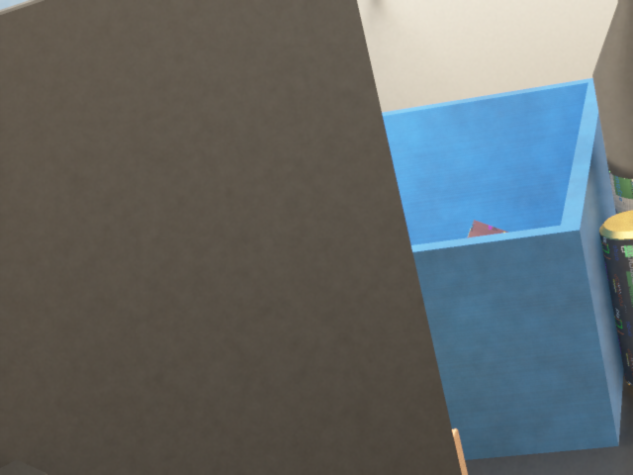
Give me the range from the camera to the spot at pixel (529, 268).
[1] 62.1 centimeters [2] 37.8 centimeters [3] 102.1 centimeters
3

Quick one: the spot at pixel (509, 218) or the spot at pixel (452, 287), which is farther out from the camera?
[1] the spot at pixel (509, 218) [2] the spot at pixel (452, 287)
1

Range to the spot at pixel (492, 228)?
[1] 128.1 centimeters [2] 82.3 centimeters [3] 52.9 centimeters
1

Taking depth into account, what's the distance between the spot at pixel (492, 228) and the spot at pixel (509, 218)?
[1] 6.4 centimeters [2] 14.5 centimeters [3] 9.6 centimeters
2

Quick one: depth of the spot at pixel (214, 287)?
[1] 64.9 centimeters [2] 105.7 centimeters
1

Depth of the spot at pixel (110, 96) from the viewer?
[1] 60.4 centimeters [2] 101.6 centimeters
1

